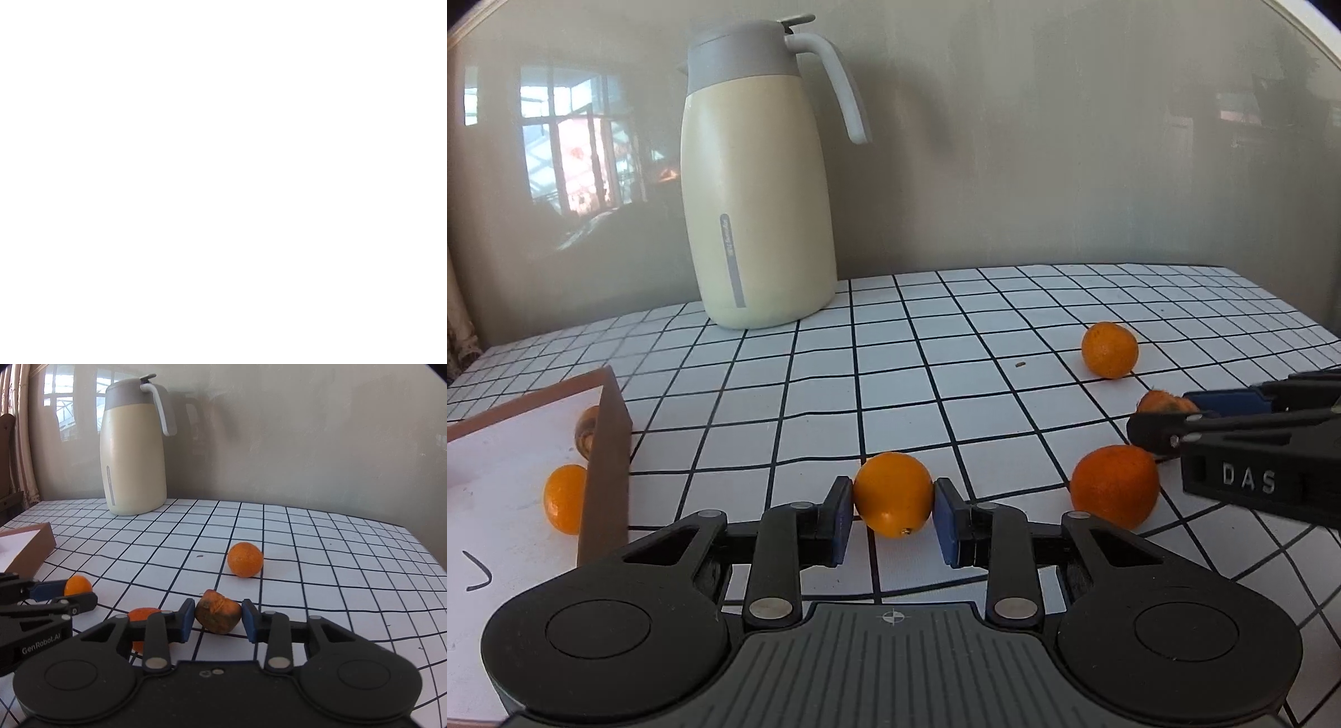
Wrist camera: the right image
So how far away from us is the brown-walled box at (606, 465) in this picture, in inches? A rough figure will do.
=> Looks like 7 inches.
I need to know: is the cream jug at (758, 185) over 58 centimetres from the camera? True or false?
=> false
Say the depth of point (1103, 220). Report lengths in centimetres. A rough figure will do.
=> The camera is 47 centimetres from point (1103, 220).
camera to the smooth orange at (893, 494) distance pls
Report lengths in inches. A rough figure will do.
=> Its depth is about 6 inches.
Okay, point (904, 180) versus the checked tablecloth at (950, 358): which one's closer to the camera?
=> The checked tablecloth at (950, 358) is closest.
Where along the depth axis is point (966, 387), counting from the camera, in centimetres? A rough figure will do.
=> Point (966, 387) sits about 26 centimetres away.
